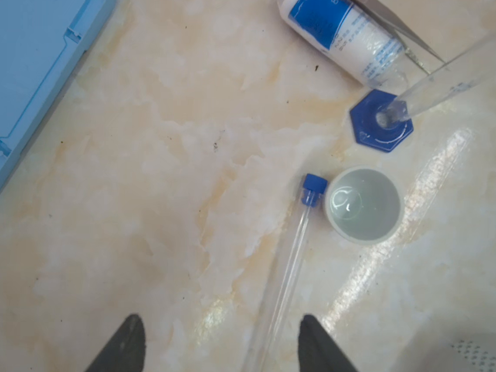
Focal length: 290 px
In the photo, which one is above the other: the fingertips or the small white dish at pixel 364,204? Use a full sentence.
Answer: In the photo, the small white dish at pixel 364,204 is above the fingertips.
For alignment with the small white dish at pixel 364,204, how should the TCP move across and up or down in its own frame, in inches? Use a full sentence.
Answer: The in-plane displacement from the gripper axis to the small white dish at pixel 364,204 amounts to 4.1 in right and 1.1 in down.
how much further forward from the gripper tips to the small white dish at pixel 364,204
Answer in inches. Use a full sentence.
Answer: Depth-wise, along the approach, the small white dish at pixel 364,204 lies in front of the fingers by 4.2 in.
